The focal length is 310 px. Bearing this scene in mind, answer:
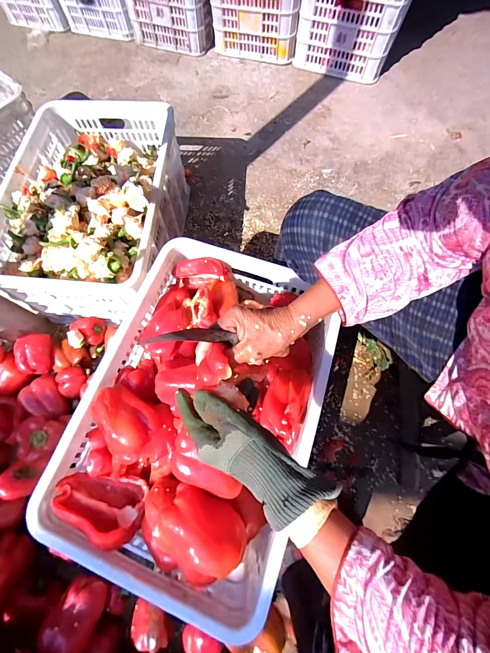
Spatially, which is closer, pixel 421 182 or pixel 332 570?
pixel 332 570

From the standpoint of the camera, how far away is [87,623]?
58.6cm

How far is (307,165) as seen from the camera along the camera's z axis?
100.2cm

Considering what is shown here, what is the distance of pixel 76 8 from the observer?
111.9 centimetres

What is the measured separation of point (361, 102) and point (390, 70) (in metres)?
0.237

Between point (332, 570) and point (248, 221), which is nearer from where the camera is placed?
point (332, 570)

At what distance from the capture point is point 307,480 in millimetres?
315

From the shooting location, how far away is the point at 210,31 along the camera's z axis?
1104 mm

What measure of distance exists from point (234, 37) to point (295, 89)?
0.334 metres

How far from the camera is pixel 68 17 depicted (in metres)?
1.157

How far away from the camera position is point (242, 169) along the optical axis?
99.3cm

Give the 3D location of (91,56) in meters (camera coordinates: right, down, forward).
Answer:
(-0.665, -1.163, 1.141)

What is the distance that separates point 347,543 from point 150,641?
0.566m

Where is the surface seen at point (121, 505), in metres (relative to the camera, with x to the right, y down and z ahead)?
(-0.199, 0.273, 0.513)

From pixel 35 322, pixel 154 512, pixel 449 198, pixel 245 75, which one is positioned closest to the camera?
pixel 449 198

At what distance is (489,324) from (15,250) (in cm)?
84.4

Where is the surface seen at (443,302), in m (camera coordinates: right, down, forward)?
(0.266, -0.039, 0.438)

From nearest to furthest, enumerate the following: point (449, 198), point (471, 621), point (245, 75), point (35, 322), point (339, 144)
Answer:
point (471, 621), point (449, 198), point (35, 322), point (339, 144), point (245, 75)

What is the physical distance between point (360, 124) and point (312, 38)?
386 mm

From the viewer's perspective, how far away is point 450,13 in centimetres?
117.9

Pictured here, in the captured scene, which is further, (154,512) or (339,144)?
(339,144)

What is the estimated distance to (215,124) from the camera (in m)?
1.043

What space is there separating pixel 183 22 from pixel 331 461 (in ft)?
5.229
